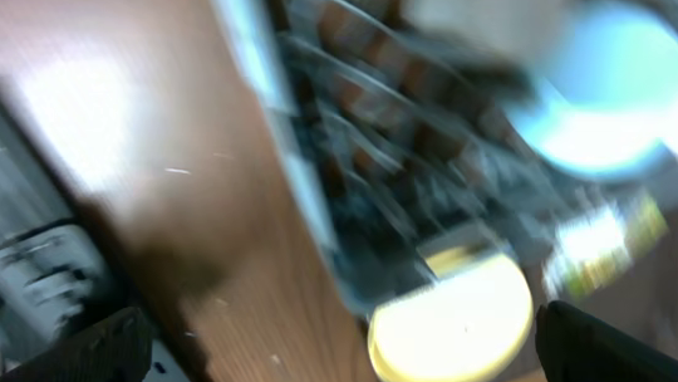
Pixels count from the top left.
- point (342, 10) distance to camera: 30 cm
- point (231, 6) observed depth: 24 cm
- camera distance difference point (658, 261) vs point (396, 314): 7 cm
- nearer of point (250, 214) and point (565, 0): point (565, 0)
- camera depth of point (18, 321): 30 cm
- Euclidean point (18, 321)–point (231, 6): 28 cm
